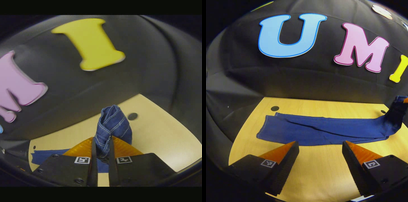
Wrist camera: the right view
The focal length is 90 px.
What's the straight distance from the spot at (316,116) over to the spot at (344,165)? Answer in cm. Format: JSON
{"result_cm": 33.1}

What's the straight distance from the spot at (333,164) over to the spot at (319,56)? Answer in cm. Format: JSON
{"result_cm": 52.8}

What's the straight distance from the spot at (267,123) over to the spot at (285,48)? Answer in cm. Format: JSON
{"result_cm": 41.6}

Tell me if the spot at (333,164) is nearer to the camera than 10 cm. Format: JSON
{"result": false}

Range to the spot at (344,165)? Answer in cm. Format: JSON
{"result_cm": 23.7}

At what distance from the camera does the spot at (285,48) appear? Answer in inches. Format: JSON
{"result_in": 13.7}

